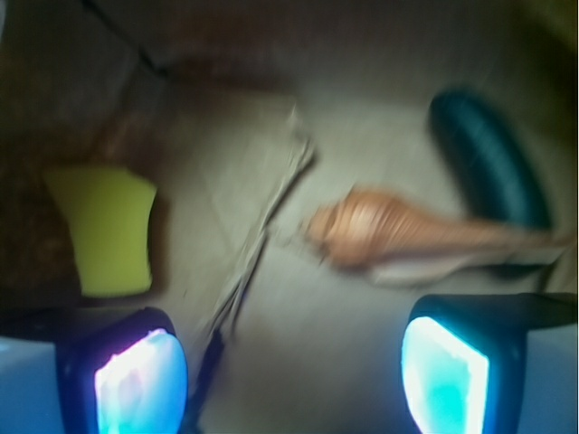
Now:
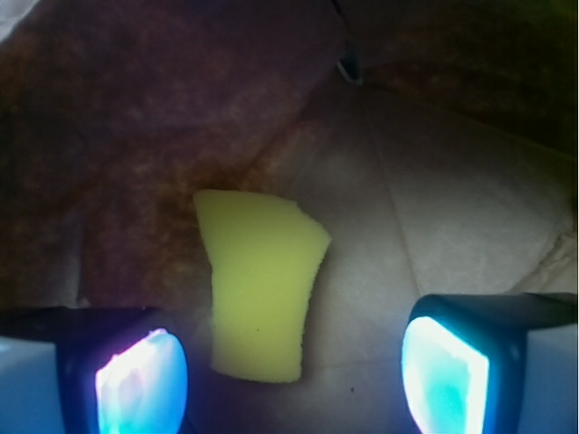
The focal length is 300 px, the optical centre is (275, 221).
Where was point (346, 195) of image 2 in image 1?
[167, 161]
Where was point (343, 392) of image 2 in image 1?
[181, 295]
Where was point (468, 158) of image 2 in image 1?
[239, 119]
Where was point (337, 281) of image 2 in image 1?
[168, 222]
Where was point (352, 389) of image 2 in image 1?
[187, 291]
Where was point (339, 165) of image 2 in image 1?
[159, 141]
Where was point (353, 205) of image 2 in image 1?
[171, 167]
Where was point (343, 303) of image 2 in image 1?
[173, 235]
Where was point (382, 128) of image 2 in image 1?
[184, 109]
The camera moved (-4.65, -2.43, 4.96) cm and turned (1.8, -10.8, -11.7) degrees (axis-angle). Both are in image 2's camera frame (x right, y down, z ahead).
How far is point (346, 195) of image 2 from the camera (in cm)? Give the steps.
Same point in image 1: (167, 161)
Lens distortion: small
With the camera's turn undone = (167, 161) rotated by (-1.8, 10.8, 11.7) degrees = (240, 159)
Shift in x = 240 - 346 = -106 px
Pixels from centre = 240 - 275 = -35 px
Depth = (focal length × move right - pixels from centre × move ahead) / shift = (300 × (-4.65) - (-35) × 4.96) / (-106) = (-1395 - (-173.6)) / (-106) = -1221.4 / (-106) = 11.5 cm
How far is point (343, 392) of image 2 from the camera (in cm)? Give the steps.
Same point in image 1: (181, 295)
Lens distortion: small
With the camera's turn undone = (181, 295) rotated by (-1.8, 10.8, 11.7) degrees = (226, 287)
Shift in x = 226 - 343 = -117 px
Pixels from centre = 226 - 275 = -49 px
Depth = (focal length × move right - pixels from centre × move ahead) / shift = (300 × (-4.65) - (-49) × 4.96) / (-117) = (-1395 - (-243.04)) / (-117) = -1151.96 / (-117) = 9.8 cm
